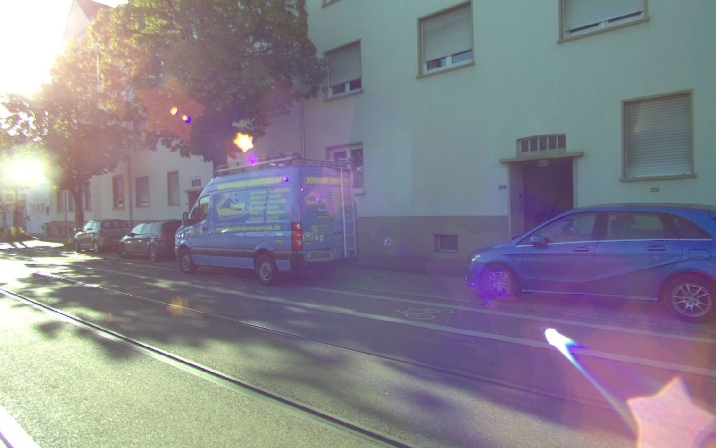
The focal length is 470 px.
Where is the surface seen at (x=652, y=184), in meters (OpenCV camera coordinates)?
(6.00, -0.78, 9.68)

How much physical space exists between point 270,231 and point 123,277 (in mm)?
4427

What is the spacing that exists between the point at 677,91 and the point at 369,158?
26.3 ft

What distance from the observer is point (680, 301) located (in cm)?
639

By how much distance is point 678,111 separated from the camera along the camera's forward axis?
9447mm

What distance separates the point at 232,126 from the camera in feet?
46.7

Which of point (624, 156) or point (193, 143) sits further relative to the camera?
point (193, 143)

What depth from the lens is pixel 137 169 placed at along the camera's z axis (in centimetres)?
2615

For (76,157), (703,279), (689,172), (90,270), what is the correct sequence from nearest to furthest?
(703,279) → (689,172) → (90,270) → (76,157)

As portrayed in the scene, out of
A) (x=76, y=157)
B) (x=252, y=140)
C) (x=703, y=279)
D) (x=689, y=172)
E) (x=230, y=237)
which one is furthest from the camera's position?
(x=76, y=157)

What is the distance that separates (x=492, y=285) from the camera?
319 inches

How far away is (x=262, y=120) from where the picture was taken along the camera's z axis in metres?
15.1

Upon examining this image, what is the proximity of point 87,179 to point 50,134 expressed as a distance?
3890mm

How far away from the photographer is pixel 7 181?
32.8m

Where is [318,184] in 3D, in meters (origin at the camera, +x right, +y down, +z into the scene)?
(-0.85, -0.82, 10.00)

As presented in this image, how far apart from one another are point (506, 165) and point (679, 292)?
583 centimetres

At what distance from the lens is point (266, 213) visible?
10.3 metres

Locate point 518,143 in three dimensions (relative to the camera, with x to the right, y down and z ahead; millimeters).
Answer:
(3904, -1914, 11537)

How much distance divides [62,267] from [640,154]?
52.9 ft

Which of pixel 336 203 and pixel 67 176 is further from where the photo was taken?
pixel 67 176

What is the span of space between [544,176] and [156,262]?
13.0 metres

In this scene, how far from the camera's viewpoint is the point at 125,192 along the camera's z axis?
2742 cm

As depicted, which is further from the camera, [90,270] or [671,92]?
[90,270]
